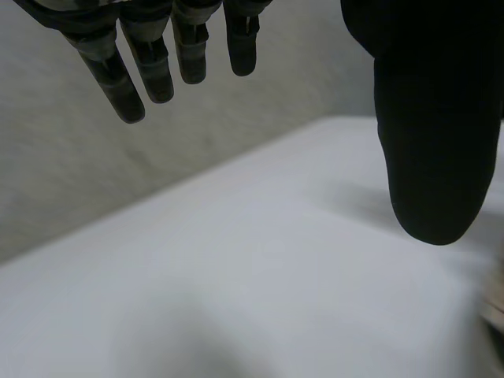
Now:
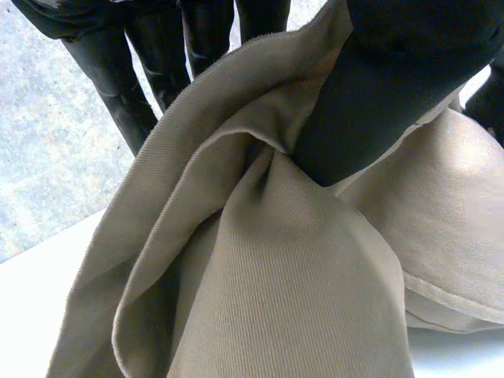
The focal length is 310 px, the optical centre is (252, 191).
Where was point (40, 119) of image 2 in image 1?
out of view
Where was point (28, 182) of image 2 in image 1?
out of view
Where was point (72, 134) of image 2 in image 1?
out of view
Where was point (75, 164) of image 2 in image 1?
out of view
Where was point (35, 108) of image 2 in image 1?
out of view
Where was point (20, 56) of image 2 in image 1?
out of view
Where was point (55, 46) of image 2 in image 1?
out of view
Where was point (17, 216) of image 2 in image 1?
out of view
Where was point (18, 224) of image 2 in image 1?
out of view
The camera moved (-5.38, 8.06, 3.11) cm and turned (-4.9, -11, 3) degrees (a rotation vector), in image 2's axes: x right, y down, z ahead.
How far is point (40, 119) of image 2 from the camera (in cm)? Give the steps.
Match in image 1: out of view, so can't triangulate
Depth by eye ≈ 56.9 cm
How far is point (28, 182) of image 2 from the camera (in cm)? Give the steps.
Match in image 1: out of view, so can't triangulate
Depth by eye ≈ 58.7 cm
